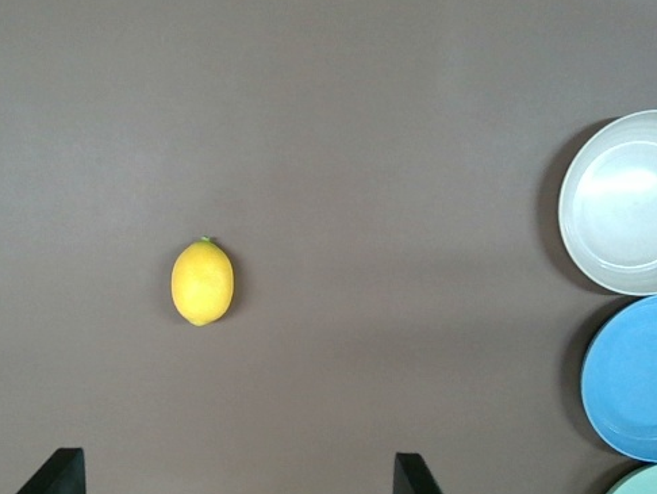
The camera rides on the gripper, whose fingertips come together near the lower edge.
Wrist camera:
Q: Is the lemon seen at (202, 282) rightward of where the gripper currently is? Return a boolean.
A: False
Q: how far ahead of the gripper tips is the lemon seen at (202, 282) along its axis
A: 0.351 m
